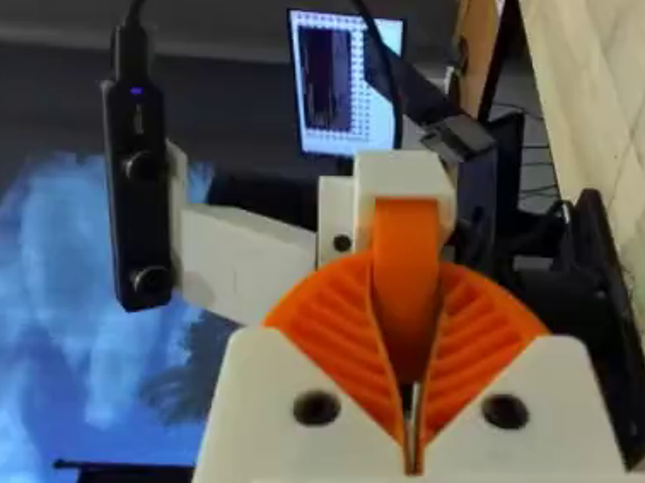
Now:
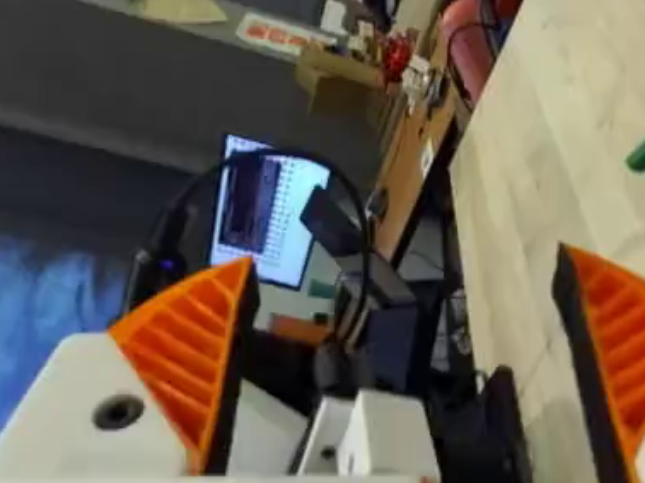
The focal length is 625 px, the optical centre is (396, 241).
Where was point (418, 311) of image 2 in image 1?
[498, 152]
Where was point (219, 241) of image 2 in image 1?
[306, 126]
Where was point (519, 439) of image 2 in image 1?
[613, 265]
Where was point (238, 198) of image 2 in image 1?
[314, 77]
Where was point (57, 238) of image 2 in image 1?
hidden
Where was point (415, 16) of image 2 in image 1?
out of view
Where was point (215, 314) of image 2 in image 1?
on the gripper
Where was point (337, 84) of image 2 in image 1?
out of view
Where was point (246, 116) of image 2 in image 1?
out of view
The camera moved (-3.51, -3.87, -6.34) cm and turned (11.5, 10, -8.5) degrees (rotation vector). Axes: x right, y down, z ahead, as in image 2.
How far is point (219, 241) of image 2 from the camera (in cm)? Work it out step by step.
Match in image 1: (306, 126)
Lens distortion: small
Without the rotation = (306, 126) rotated by (-11.5, -10, 8.5) degrees = (203, 230)
Disparity in x = 203 - 219 = -16 px
Pixels from centre = 203 - 396 = -193 px
Depth = (focal length × move right - pixels from centre × move ahead) / disparity = (625 × (-3.51) - (-193) × (-6.34)) / (-16) = (-2193.75 - 1223.62) / (-16) = -3417.37 / (-16) = 213.6 cm
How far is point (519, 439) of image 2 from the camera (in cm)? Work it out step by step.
Match in image 1: (613, 265)
Lens distortion: small
Without the rotation = (613, 265) rotated by (-11.5, -10, 8.5) degrees = (487, 413)
Disparity in x = 487 - 519 = -32 px
Pixels from centre = 487 - 396 = 91 px
Depth = (focal length × move right - pixels from centre × move ahead) / disparity = (625 × (-3.51) - 91 × (-6.34)) / (-32) = (-2193.75 - (-576.94)) / (-32) = -1616.81 / (-32) = 50.5 cm
